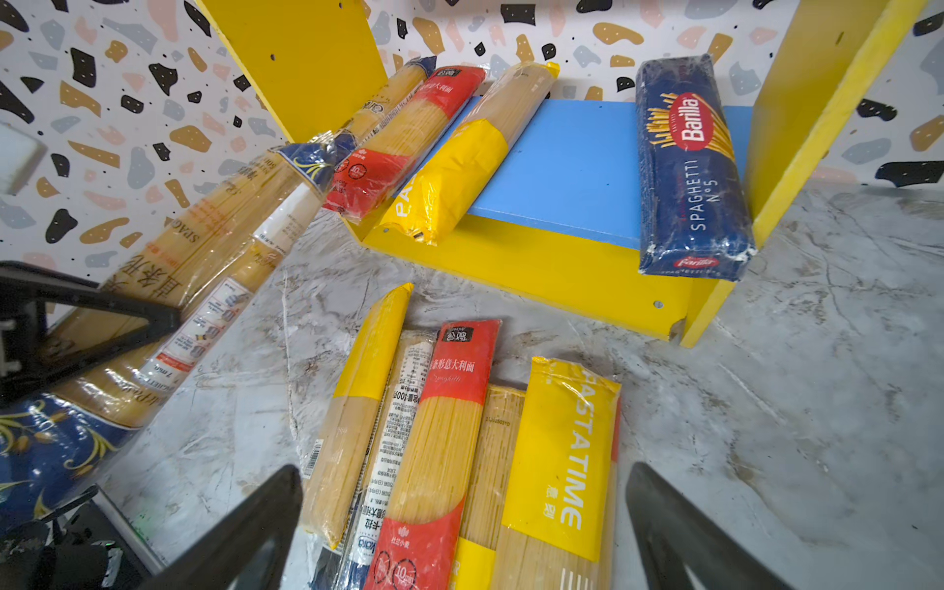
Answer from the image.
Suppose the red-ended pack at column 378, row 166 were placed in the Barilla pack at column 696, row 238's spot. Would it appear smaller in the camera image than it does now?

no

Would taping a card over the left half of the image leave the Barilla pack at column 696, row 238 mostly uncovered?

yes

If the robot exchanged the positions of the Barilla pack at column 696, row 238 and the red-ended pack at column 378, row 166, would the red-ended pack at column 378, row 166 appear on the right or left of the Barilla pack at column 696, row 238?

right

